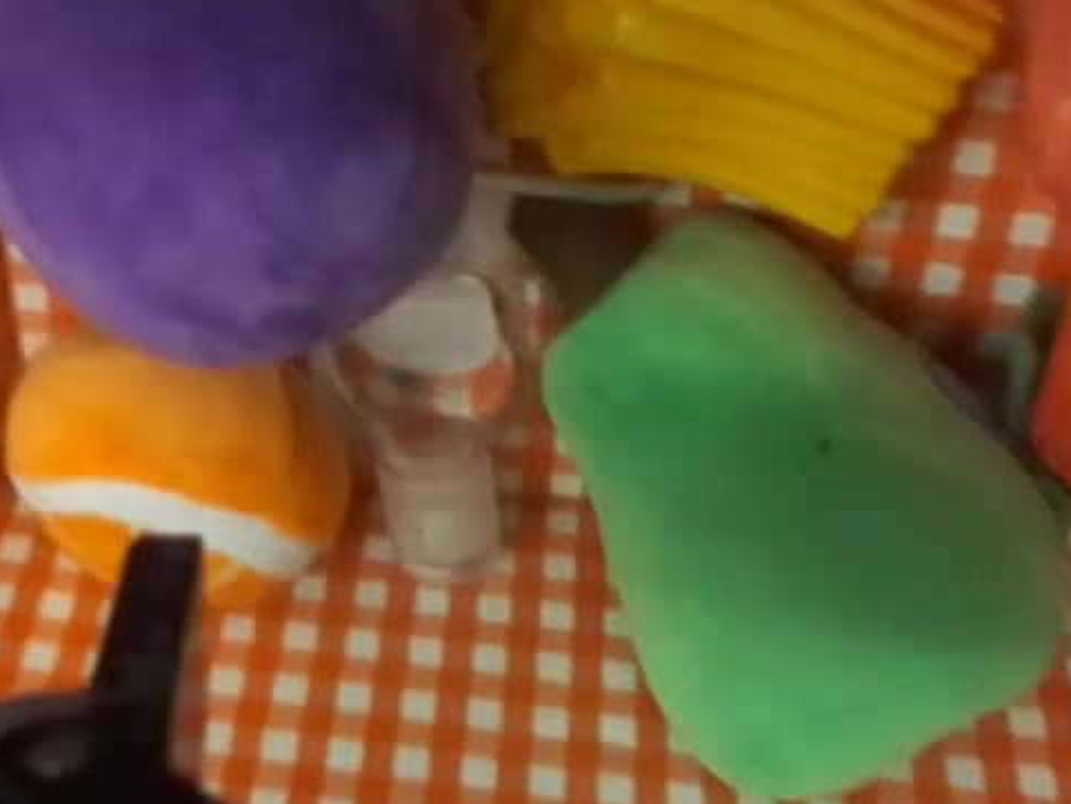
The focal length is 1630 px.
Would the tapering green plush toy near (809, 520) make it through a 11 centimetres-wide passage? Return JSON. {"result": true}
Please tell me the depth of the orange-and-white plush toy near (176, 463) as seen from the camera. [cm] Return JSON. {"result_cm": 25.3}
How long would a straight line from the orange-and-white plush toy near (176, 463) to the round purple plush toy near (201, 65) be? [cm] Return JSON. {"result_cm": 9.3}
